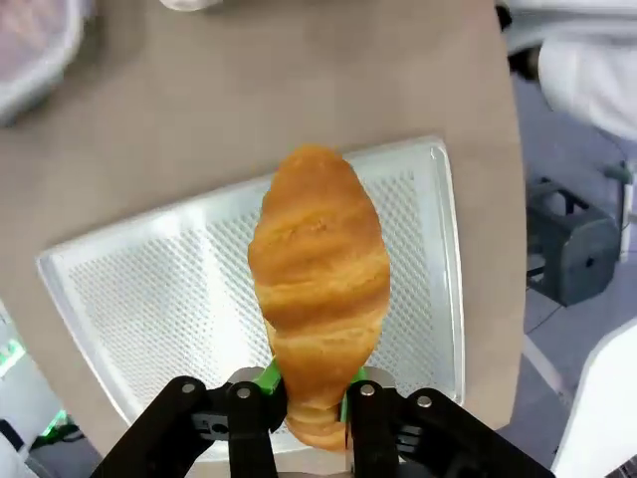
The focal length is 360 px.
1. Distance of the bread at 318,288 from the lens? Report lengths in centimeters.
10.5 cm
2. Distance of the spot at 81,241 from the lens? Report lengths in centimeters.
29.4 cm
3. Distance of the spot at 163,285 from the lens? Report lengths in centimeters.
31.7 cm
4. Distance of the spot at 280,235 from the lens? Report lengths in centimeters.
10.8 cm
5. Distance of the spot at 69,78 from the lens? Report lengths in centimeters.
24.3 cm
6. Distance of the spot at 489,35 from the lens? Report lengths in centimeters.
25.4 cm
